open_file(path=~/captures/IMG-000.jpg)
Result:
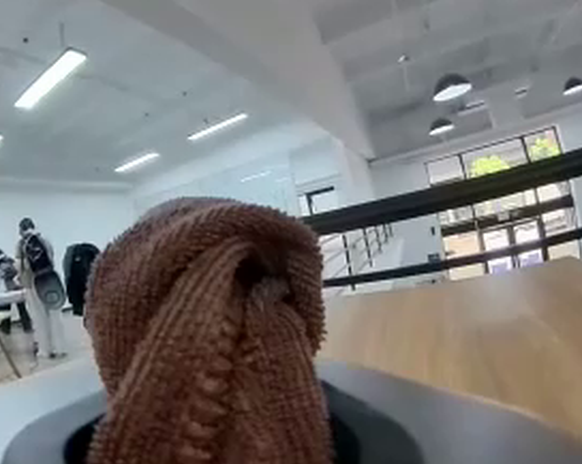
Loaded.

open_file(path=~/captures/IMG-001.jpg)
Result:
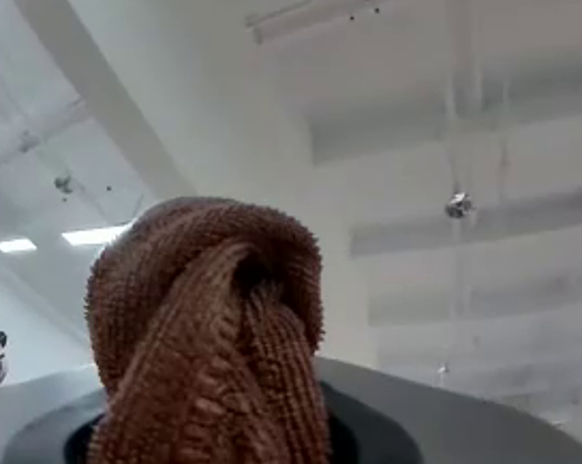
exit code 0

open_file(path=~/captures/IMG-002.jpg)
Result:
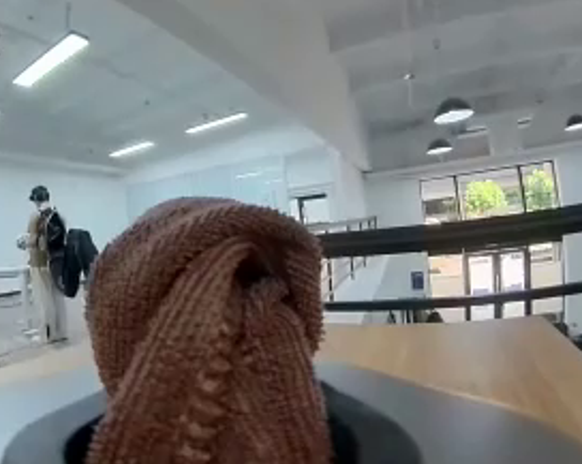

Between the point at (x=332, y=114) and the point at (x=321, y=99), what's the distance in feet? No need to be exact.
2 feet
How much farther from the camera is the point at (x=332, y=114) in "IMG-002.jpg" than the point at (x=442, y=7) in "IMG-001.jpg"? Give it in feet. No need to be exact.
9 feet
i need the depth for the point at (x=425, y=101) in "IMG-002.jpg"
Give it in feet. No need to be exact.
21 feet
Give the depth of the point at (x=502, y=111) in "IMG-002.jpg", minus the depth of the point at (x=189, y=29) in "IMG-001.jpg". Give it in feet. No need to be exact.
16 feet
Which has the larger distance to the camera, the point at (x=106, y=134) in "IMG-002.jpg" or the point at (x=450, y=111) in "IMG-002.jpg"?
the point at (x=106, y=134) in "IMG-002.jpg"
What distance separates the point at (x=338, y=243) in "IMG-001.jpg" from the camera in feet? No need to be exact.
12 feet
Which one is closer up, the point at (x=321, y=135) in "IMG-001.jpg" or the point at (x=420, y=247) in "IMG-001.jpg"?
the point at (x=321, y=135) in "IMG-001.jpg"
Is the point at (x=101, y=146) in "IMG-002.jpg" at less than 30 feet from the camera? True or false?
true
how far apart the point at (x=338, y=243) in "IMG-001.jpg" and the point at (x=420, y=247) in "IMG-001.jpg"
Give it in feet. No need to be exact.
3 feet
